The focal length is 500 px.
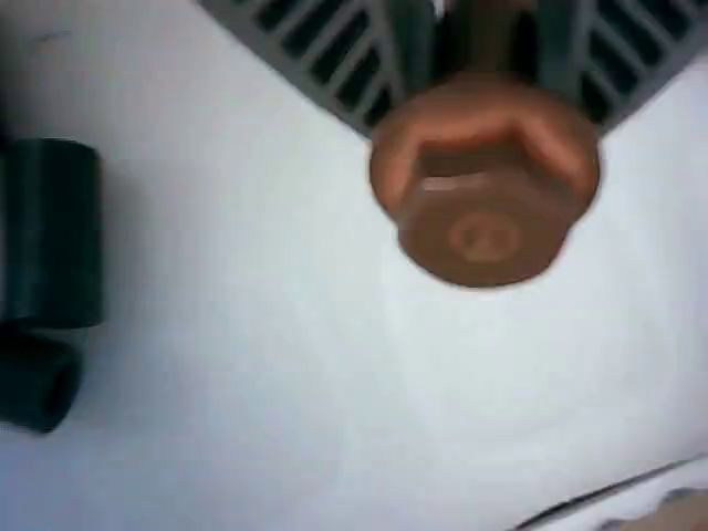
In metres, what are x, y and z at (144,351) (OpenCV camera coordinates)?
(-0.093, 0.043, 0.236)

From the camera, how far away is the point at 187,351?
23.6cm

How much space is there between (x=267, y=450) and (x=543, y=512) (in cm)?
13.9

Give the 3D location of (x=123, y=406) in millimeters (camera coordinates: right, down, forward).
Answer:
(-105, 70, 242)

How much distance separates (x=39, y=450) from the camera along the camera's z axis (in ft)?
0.805

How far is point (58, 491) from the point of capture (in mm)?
250

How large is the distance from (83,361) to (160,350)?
3.7cm

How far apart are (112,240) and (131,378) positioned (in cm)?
6.6

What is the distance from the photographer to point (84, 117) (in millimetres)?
217

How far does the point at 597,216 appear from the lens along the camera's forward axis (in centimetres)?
22.0

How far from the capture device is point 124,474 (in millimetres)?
248

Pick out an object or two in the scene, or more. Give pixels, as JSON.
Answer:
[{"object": "copper bolt", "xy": [482, 188]}]

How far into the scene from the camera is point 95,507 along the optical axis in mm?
251

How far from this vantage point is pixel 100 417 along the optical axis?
24.3 cm

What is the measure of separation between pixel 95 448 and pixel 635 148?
0.283 m
